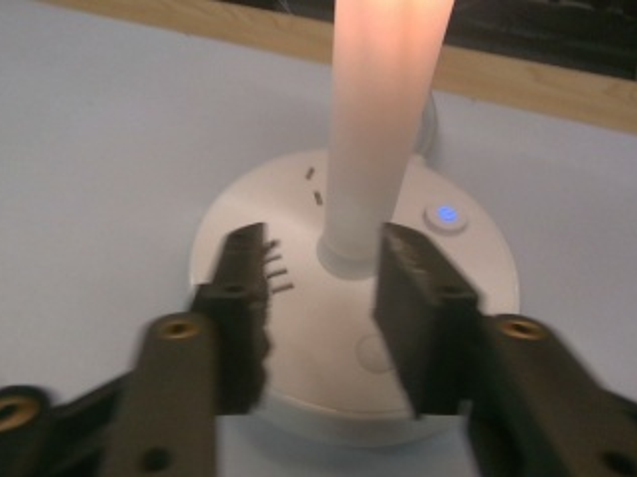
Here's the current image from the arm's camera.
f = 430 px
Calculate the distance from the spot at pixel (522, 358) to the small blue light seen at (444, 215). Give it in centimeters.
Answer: 10.6
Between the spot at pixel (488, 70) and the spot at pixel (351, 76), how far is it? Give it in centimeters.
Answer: 28.2
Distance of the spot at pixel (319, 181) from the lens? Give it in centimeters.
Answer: 17.7
